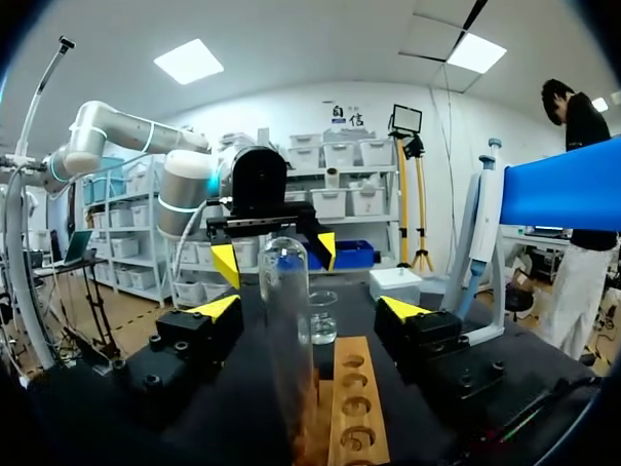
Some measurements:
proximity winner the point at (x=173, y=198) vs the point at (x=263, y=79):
The point at (x=173, y=198).
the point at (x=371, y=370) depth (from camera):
0.16 meters.
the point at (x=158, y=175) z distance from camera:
2.02 meters.
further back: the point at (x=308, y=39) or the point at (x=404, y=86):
The point at (x=404, y=86).
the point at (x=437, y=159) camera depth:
2.11 meters.
